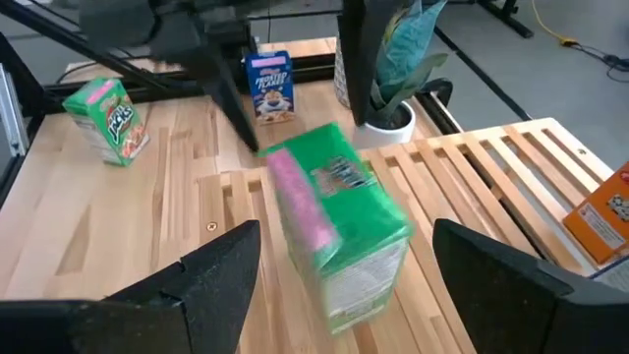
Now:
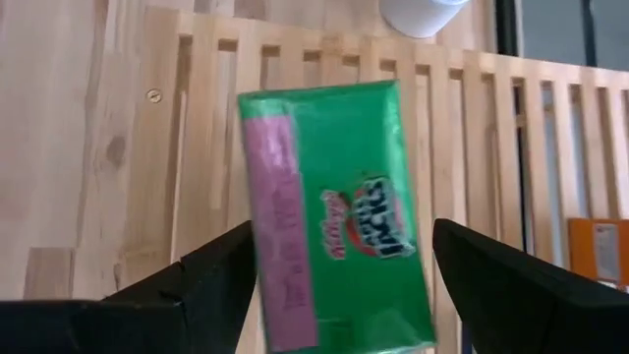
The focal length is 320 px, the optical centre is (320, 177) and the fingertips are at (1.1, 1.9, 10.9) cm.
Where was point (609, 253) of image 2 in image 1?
[602, 224]
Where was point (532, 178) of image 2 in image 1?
[513, 203]
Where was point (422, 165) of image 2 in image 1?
[416, 212]
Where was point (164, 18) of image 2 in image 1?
[211, 181]
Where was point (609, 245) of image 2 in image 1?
[599, 220]
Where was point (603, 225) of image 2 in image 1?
[583, 208]
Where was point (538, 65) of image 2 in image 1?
[471, 134]
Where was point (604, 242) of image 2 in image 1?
[594, 220]
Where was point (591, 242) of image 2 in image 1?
[587, 225]
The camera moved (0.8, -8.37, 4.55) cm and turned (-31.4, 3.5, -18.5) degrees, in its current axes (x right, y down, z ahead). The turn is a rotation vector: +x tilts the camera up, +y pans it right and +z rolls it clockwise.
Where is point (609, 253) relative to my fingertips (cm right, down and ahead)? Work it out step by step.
In image 1: (602, 224)
Lens distortion: small
With the camera's turn undone = (602, 224) rotated by (31.4, -3.5, 18.5) degrees = (568, 131)
Shift in y = 131 - 253 = -122 px
Pixels from centre = 131 - 177 = -46 px
Depth = (focal length · move down - pixels from centre · move ahead) / shift = (320 · (-8.37) - (-46) · 4.55) / (-122) = (-2678.4 - (-209.3)) / (-122) = -2469.1 / (-122) = 20.2 cm
Right of the camera ≈ 18.5 cm
Down from the camera ≈ 4.9 cm
Offset = (right, down, depth) - fingertips = (18.5, 4.9, 20.2) - (1.1, 1.9, 10.9) = (17.4, 3.0, 9.3) cm
Between the fingers? no
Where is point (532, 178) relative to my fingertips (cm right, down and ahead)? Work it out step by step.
In image 1: (513, 203)
Lens distortion: small
With the camera's turn undone = (513, 203) rotated by (31.4, -3.5, 18.5) degrees = (508, 84)
Shift in y = 84 - 178 = -94 px
Pixels from centre = 84 - 177 = -93 px
Depth = (focal length · move down - pixels from centre · move ahead) / shift = (320 · (-8.37) - (-93) · 4.55) / (-94) = (-2678.4 - (-423.15)) / (-94) = -2255.25 / (-94) = 24.0 cm
Right of the camera ≈ 16.1 cm
Down from the camera ≈ 0.1 cm
Offset = (right, down, depth) - fingertips = (16.1, 0.1, 24.0) - (1.1, 1.9, 10.9) = (15.0, -1.8, 13.1) cm
Between the fingers? no
